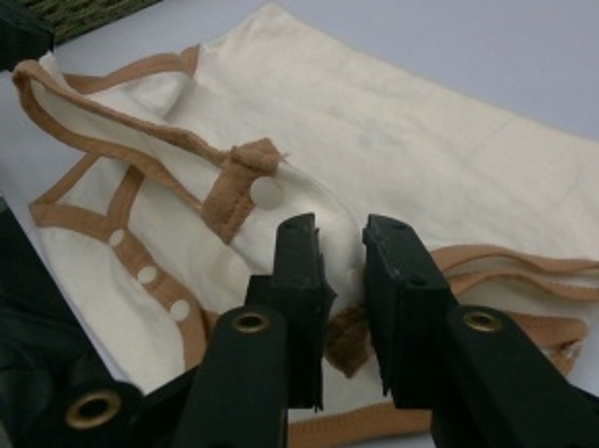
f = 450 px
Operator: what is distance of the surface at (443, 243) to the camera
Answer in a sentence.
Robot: The estimated depth of the surface at (443, 243) from the camera is 0.190 metres.
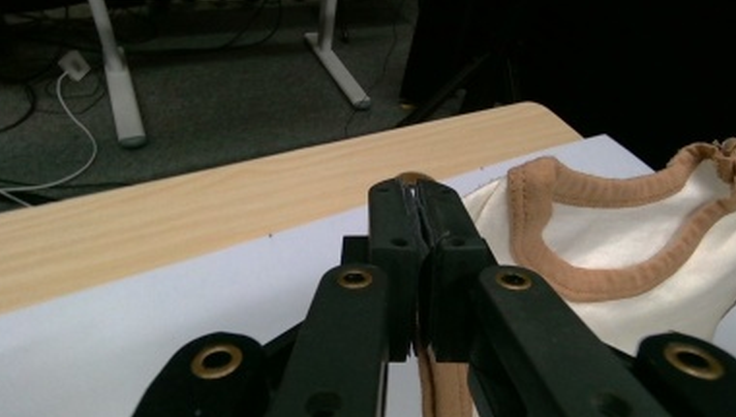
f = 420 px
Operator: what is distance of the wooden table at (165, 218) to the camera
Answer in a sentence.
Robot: The estimated depth of the wooden table at (165, 218) from the camera is 0.325 metres.
